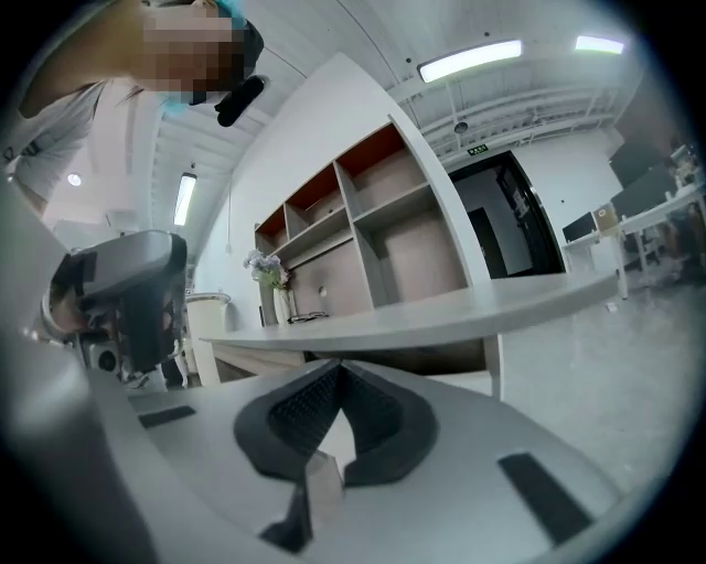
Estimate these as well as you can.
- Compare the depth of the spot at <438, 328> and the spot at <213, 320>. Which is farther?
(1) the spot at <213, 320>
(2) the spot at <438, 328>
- 1
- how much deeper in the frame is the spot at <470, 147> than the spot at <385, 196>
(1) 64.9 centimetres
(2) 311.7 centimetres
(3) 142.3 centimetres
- 3
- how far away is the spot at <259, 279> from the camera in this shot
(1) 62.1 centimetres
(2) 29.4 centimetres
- 1
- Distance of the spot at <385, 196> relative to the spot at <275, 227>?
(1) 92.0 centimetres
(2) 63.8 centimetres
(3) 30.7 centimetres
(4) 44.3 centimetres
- 2
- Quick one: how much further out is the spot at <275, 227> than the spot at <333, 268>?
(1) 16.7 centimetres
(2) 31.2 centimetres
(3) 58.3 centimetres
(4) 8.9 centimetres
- 1
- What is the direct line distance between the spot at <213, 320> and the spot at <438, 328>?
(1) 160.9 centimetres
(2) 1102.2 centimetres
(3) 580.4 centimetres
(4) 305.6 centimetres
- 1
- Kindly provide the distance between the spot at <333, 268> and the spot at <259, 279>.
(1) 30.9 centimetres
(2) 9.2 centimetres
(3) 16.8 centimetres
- 1
